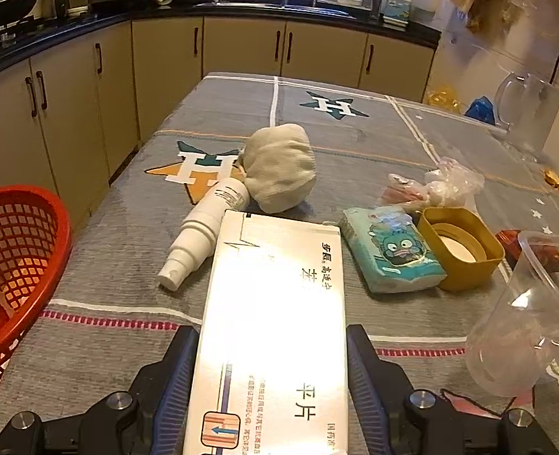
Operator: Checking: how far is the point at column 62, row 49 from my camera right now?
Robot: 33.9 in
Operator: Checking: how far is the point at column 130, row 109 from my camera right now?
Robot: 59.6 in
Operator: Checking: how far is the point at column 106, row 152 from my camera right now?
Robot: 53.5 in
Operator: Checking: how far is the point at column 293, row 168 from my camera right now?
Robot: 9.6 in
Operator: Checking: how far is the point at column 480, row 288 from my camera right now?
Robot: 9.2 in
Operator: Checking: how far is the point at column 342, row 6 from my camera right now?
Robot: 65.8 in
